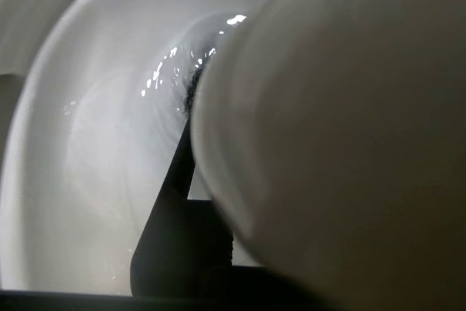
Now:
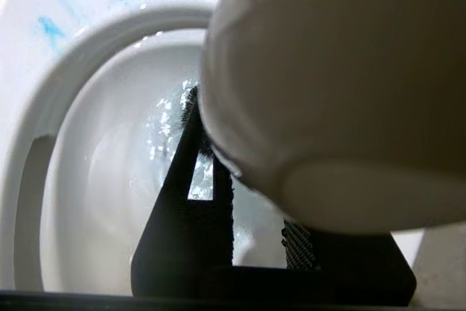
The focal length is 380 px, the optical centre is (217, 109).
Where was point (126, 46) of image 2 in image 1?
out of view
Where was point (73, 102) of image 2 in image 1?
[54, 29]
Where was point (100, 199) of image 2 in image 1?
[85, 168]
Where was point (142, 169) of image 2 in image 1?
[142, 131]
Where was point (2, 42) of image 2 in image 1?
out of view
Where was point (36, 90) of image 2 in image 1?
out of view
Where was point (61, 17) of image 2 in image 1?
out of view
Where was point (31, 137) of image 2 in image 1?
out of view
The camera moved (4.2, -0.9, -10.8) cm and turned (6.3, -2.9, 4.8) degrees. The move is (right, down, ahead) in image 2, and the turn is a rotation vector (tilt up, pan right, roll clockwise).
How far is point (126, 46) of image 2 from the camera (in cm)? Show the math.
Match in image 1: out of view, so can't triangulate
Depth by eye ≈ 34.3 cm
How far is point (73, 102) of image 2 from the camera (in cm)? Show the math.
Match in image 1: (54, 29)
Lens distortion: small
Corrected for the turn = (54, 29) rotated by (-6.3, 2.9, -4.8) degrees = (74, 85)
Shift in y = 85 - 102 = -17 px
Pixels from centre = 85 - 109 = -24 px
Depth = (focal length × move down - pixels from centre × move ahead) / shift = (380 × (-0.9) - (-24) × (-10.8)) / (-17) = (-342 - 259.2) / (-17) = -601.2 / (-17) = 35.4 cm
